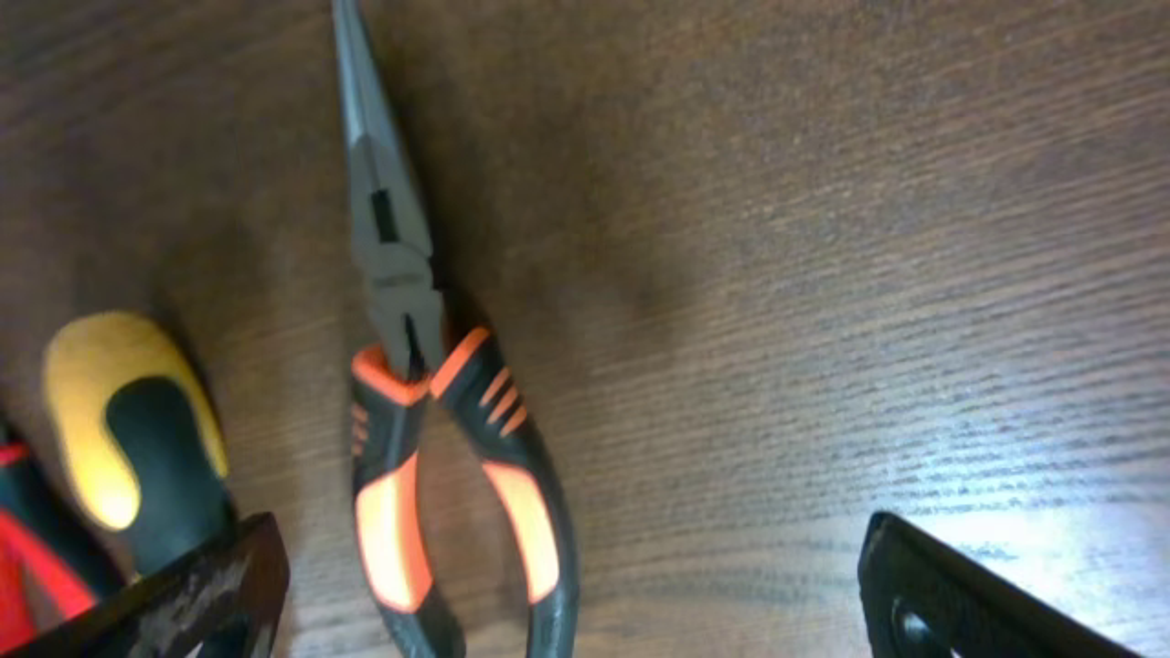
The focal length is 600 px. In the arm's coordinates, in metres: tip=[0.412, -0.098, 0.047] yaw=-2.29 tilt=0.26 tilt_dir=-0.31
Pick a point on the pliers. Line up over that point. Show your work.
Pliers: pixel (432, 359)
Spot straight below the gripper: (603, 426)
Offset right in the picture: about -0.037 m
Offset up in the picture: about 0.019 m
Picture right, in the arm's axes = (cos(yaw), sin(yaw)) = (cos(-2.29), sin(-2.29)) = (-0.659, -0.752)
Picture up, in the arm's axes = (-sin(yaw), cos(yaw)) = (0.752, -0.659)
Move = offset right * picture right + offset up * picture up = -0.037 * (-0.659, -0.752) + 0.019 * (0.752, -0.659) = (0.039, 0.015) m
Goal = tip + move = (0.412, -0.098) + (0.039, 0.015) = (0.451, -0.083) m
Length of the move = sqrt(0.039^2 + 0.015^2) = 0.042 m
Lined up before moving (within 0.02 m)? 0.042 >= 0.02, so no
